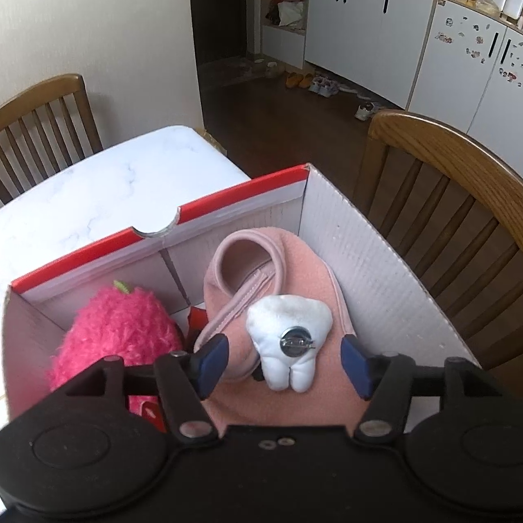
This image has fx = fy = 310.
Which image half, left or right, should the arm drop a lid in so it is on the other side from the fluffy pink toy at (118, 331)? Right.
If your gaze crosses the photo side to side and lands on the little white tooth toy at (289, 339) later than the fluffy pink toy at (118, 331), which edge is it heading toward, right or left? Right.
